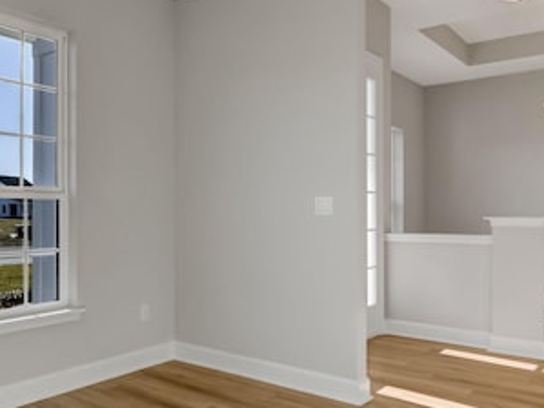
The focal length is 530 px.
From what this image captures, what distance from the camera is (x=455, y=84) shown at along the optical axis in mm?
8494

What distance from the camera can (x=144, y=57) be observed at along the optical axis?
393 centimetres

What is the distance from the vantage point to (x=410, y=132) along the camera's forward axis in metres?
8.14

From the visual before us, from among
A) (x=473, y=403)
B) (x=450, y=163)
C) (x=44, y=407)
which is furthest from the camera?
(x=450, y=163)

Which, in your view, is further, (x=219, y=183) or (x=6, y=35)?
(x=219, y=183)

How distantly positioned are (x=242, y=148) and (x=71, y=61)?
134 cm

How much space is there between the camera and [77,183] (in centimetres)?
338

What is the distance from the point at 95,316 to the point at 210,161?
1.43 m

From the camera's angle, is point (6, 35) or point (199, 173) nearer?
point (6, 35)

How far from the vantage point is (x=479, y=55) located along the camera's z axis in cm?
749

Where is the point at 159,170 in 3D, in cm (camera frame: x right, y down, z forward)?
(-90, -26, 407)

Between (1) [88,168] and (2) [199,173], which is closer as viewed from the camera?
(1) [88,168]

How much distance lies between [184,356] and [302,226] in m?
1.46

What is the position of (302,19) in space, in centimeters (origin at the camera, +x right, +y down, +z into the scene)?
(17, -122, 360)

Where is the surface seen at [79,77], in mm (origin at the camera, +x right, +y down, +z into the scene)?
(-1306, -854, 3394)

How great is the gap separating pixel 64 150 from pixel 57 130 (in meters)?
0.14

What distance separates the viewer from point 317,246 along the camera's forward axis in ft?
11.8

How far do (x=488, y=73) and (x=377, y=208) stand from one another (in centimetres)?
394

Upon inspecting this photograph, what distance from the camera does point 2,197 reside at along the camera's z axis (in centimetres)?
296

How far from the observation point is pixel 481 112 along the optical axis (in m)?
8.32

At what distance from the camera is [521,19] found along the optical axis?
6405 millimetres

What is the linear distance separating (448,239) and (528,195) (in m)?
3.52

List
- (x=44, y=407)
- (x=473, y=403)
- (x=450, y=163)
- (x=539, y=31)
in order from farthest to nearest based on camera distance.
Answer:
(x=450, y=163) > (x=539, y=31) > (x=473, y=403) > (x=44, y=407)
